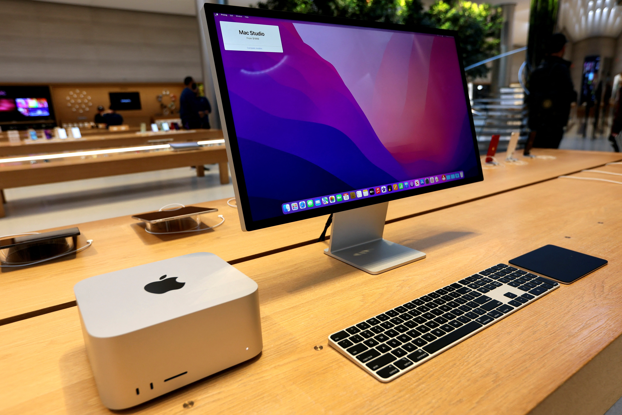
Tell me: the monitor stand at 367,241 or the black keyboard key at 451,337, which is nearer the camera?
=> black keyboard key
How wide must the gripper open to fit around the monitor stand at 367,241 (mm)?
=> 184
Work out how long the black keyboard key at 451,337 is. [mm]
=> 102
